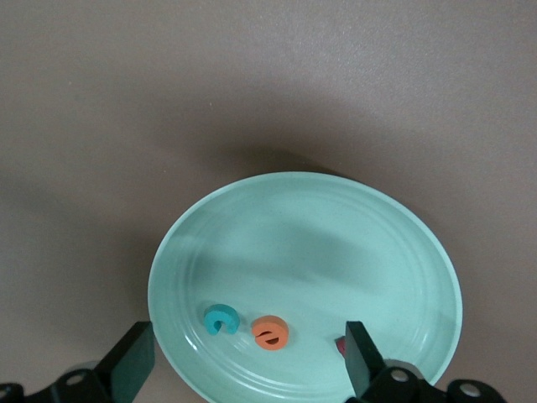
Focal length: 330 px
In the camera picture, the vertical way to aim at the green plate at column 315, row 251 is up.
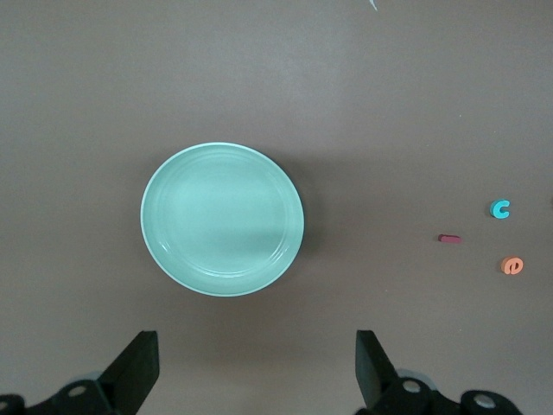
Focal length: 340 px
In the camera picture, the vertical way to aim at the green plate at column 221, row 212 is up.
